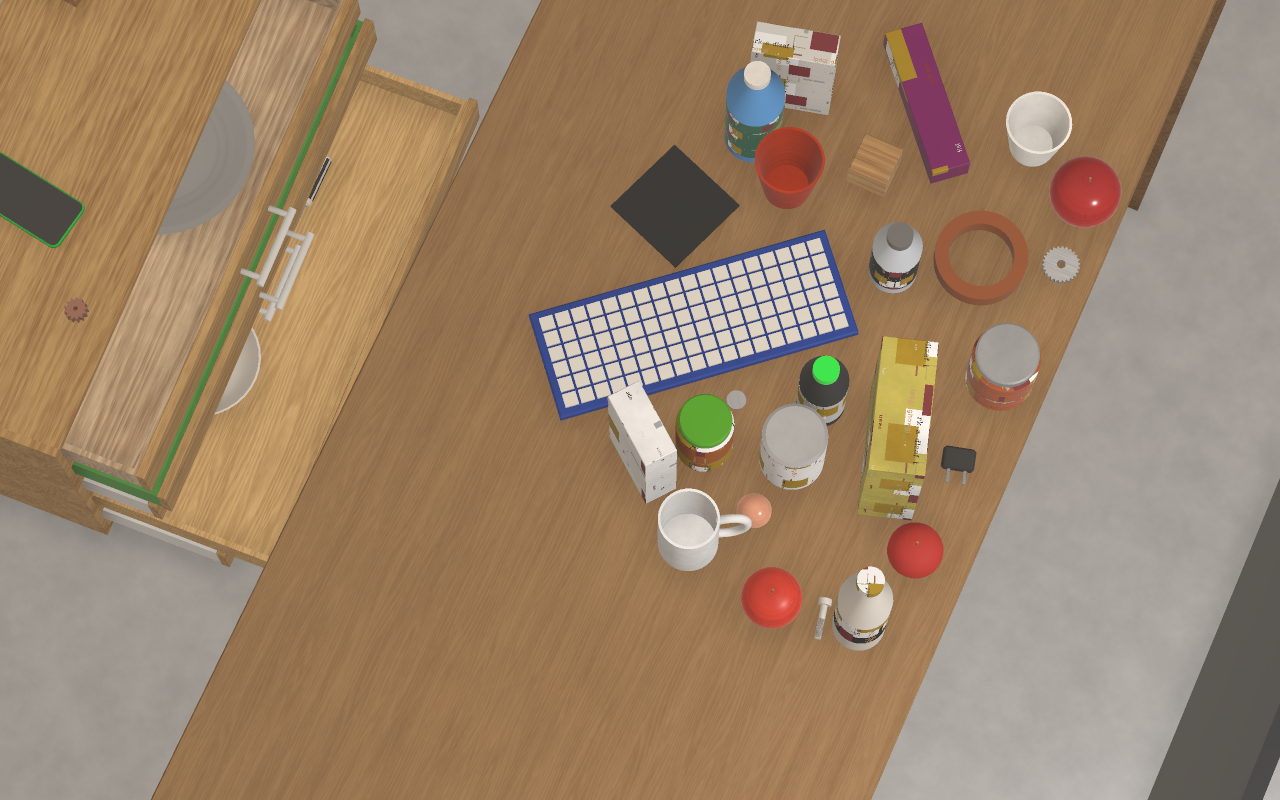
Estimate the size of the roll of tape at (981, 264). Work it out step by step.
True span ≈ 11.1 cm
Edge pixels: (981, 211), (981, 304)
Span in pixels = 304 − 211 = 93 px
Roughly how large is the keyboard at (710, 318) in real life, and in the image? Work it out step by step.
True span ≈ 35.7 cm
Edge pixels: (544, 367), (841, 281)
Span in pixels = √((841 − 544)² + (367 − 281)²) = 309 px
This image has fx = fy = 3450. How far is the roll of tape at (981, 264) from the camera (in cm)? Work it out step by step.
Distance from the camera = focal length × true span / span in pixels = 3450 × 11.1 / 93 = 411.8 cm
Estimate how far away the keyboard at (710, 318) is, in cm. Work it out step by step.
Distance from the camera = focal length × true span / span in pixels = 3450 × 35.7 / 309 = 398.6 cm
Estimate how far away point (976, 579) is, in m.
4.825
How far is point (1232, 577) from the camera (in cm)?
482.4
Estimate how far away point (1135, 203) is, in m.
4.945
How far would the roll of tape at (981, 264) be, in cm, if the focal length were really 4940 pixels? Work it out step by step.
Distance from the camera = focal length × true span / span in pixels = 4940 × 11.1 / 93 = 589.6 cm
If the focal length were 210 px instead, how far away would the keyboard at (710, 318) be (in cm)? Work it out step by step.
Distance from the camera = focal length × true span / span in pixels = 210 × 35.7 / 309 = 24.3 cm
